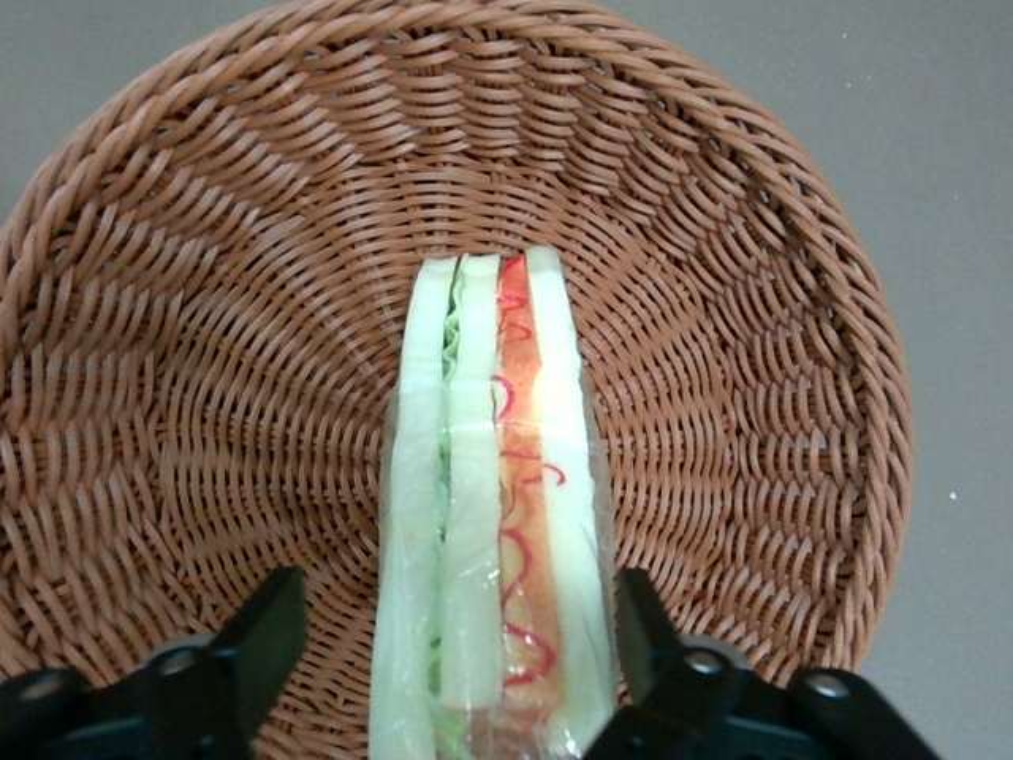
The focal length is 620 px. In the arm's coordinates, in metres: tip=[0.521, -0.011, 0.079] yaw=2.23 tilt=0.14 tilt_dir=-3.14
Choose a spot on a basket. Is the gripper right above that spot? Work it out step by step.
Basket: pixel (206, 364)
Going straight down, the gripper lands at: (465, 584)
Gap right in the image: about -0.091 m
Gap up in the image: about 0.059 m
Image right, in the arm's axes = (cos(yaw), sin(yaw)) = (cos(2.23), sin(2.23)) = (-0.612, 0.790)
Image up, in the arm's axes = (-sin(yaw), cos(yaw)) = (-0.790, -0.612)
Move = gap right * image right + gap up * image up = -0.091 * (-0.612, 0.790) + 0.059 * (-0.790, -0.612) = (0.009, -0.108) m
New position = tip + move = (0.521, -0.011) + (0.009, -0.108) = (0.530, -0.119) m
Distance to move = sqrt(0.009^2 + (-0.108)^2) = 0.108 m
Lined up (within 0.02 m)? 0.108 >= 0.02, so no
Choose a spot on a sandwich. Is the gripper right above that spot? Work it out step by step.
Sandwich: pixel (494, 523)
Going straight down, the gripper lands at: (465, 584)
Gap right in the image: about 0.006 m
Gap up in the image: about 0.023 m
Image right, in the arm's axes = (cos(yaw), sin(yaw)) = (cos(2.23), sin(2.23)) = (-0.612, 0.790)
Image up, in the arm's axes = (-sin(yaw), cos(yaw)) = (-0.790, -0.612)
Move = gap right * image right + gap up * image up = 0.006 * (-0.612, 0.790) + 0.023 * (-0.790, -0.612) = (-0.022, -0.009) m
New position = tip + move = (0.521, -0.011) + (-0.022, -0.009) = (0.499, -0.020) m
Distance to move = sqrt((-0.022)^2 + (-0.009)^2) = 0.024 m
Lined up (within 0.02 m)? 0.024 >= 0.02, so no
